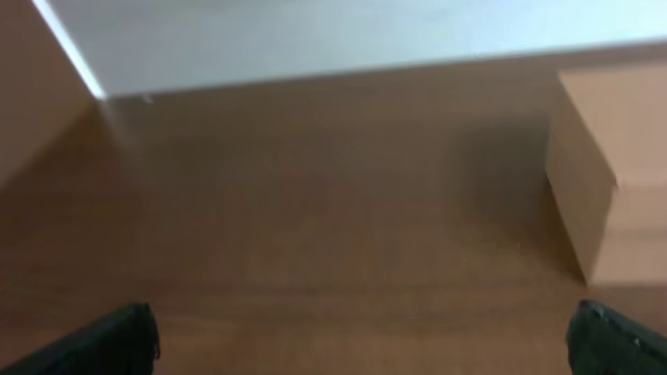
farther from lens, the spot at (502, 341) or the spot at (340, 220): The spot at (340, 220).
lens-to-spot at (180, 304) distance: 364 millimetres.
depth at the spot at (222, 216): 441 millimetres.
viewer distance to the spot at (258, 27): 617 millimetres.
